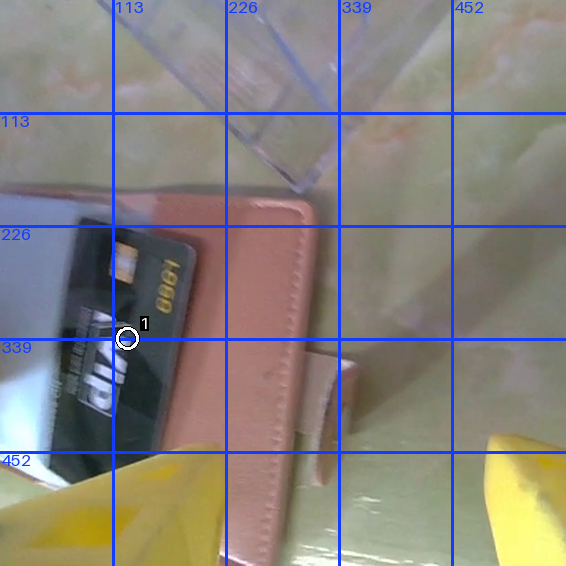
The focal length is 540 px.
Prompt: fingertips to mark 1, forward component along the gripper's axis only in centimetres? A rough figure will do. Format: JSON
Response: {"result_cm": 7}

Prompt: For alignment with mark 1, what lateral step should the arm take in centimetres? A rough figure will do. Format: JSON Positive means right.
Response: {"right_cm": -7}

